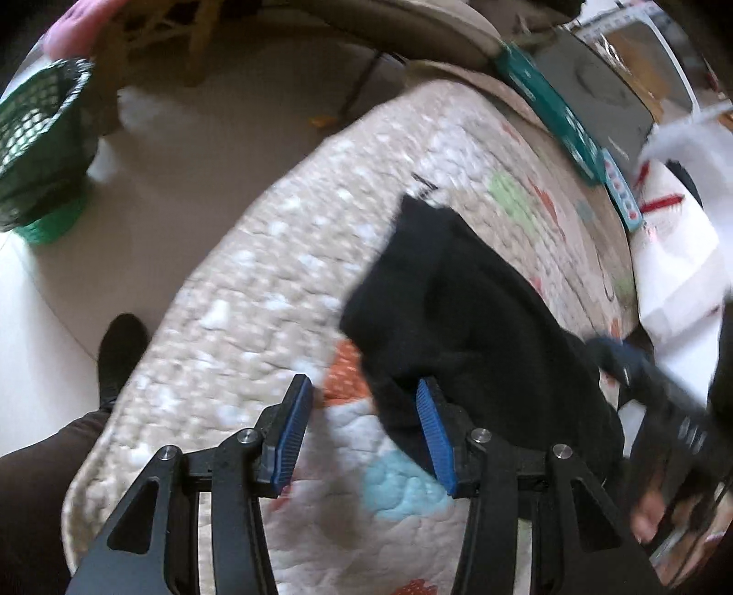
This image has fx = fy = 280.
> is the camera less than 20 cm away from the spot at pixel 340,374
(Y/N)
Y
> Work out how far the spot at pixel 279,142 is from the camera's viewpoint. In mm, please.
Somewhere near 497 mm.
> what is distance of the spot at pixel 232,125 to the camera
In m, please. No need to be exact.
0.46 m or so.
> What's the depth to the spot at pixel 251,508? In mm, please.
The spot at pixel 251,508 sits about 50 mm away.
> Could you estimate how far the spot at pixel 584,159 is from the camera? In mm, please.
The depth is 357 mm.
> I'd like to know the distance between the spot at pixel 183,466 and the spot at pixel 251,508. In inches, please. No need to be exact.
Somewhere around 1 in.
